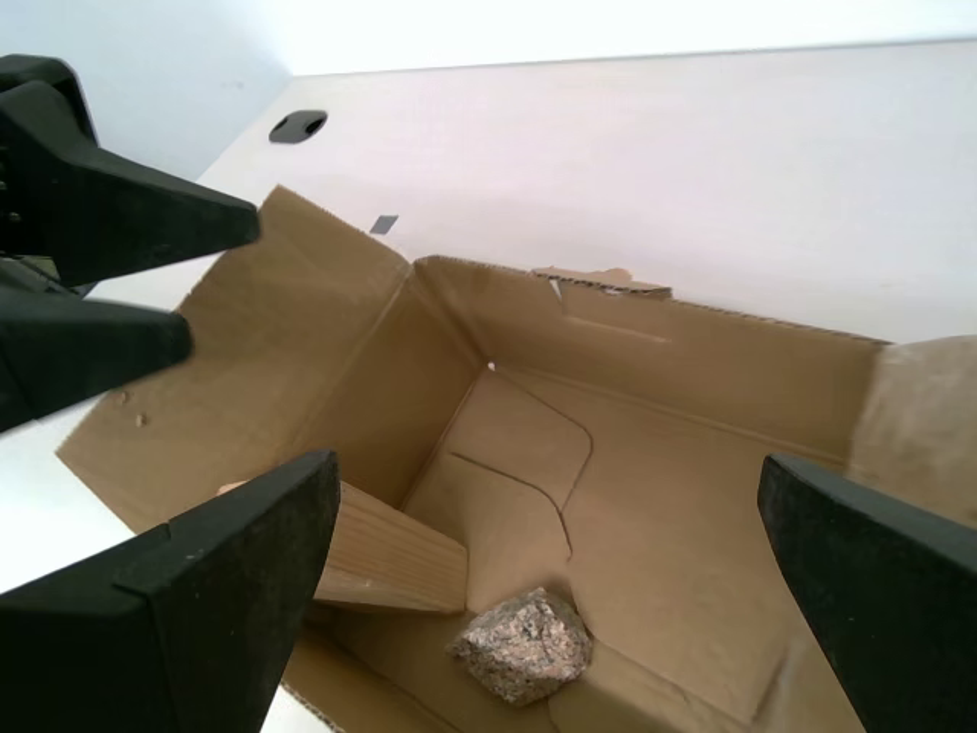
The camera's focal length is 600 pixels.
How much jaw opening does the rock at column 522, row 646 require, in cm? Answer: 5.8 centimetres.
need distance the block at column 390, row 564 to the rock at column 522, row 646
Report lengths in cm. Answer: 7.2 centimetres.
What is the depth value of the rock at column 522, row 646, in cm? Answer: 27.0 centimetres.
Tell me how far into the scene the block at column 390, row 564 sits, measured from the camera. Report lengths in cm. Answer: 25.8 centimetres.
